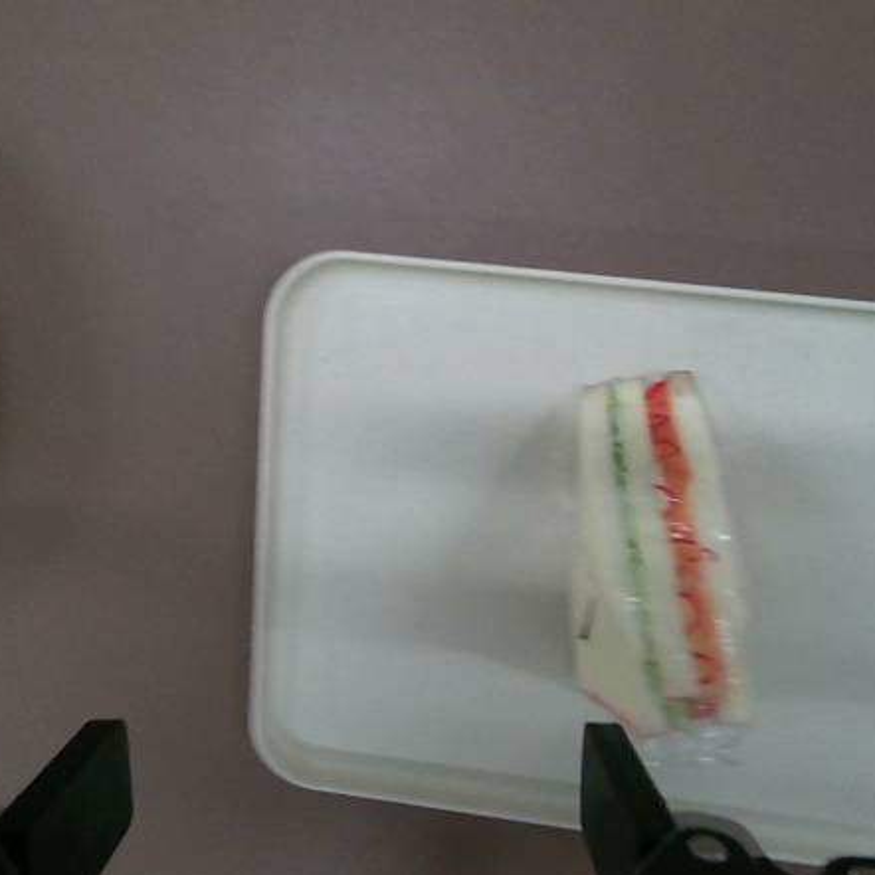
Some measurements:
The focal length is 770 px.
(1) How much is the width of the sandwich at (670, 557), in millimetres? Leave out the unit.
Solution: 59
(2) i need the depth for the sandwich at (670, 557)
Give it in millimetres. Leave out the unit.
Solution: 263
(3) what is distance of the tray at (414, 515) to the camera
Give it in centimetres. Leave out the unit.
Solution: 35.6
